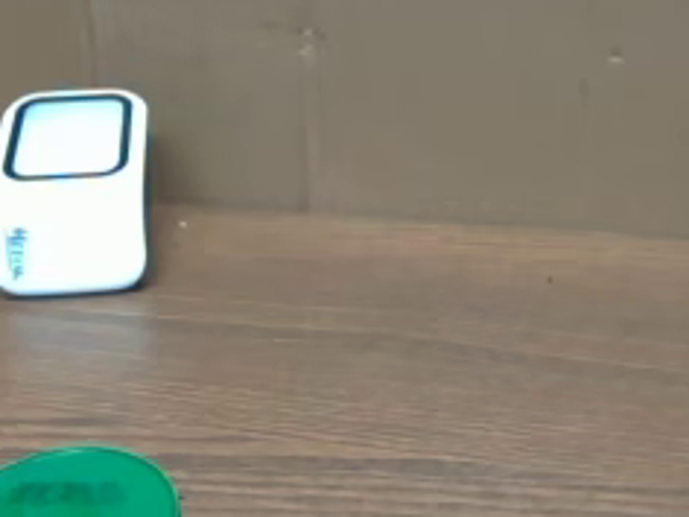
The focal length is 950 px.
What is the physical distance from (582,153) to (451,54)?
10.4cm

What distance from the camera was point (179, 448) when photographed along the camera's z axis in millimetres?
420

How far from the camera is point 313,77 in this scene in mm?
620

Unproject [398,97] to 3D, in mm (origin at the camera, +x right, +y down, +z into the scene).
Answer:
(35, -104, 613)

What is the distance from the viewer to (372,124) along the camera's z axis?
62.4cm

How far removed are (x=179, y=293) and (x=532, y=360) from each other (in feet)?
0.68

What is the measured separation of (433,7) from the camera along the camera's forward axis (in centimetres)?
58.4

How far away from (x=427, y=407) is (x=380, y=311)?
96 mm

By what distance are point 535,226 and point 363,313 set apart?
16.3cm

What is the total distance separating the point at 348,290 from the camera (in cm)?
55.3

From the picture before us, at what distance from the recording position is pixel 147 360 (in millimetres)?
486

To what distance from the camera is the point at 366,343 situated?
0.50 m

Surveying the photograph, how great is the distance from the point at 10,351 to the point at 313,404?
16.8 cm

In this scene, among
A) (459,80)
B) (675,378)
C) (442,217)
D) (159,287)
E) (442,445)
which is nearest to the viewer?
(442,445)

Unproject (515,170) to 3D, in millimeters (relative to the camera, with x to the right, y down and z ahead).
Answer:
(111, -57, 616)

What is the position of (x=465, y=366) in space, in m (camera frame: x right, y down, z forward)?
(0.061, 0.054, 0.476)

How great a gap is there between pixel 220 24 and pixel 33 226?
18.7 centimetres

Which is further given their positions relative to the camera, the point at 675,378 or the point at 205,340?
the point at 205,340

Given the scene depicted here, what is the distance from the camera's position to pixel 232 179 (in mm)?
666

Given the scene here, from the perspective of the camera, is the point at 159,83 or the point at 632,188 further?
the point at 159,83

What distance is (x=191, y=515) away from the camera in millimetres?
380

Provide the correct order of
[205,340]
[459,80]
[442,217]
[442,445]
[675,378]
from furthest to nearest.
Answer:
[442,217], [459,80], [205,340], [675,378], [442,445]

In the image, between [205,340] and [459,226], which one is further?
[459,226]
